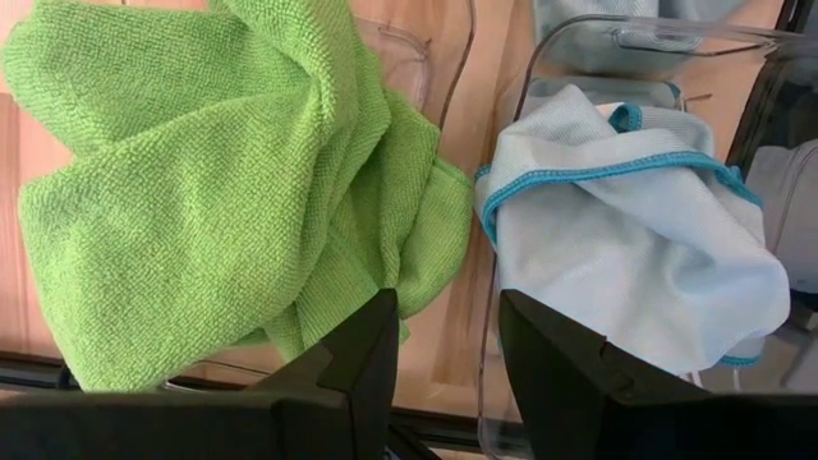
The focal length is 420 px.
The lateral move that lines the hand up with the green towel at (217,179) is 8.4 cm to the left.
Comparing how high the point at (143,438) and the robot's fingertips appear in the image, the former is lower.
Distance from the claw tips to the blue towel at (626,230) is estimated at 13.4 cm.
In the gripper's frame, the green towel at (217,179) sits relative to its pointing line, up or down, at 2.2 cm up.
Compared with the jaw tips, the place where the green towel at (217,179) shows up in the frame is higher.
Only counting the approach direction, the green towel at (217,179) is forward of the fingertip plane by 5.7 cm.
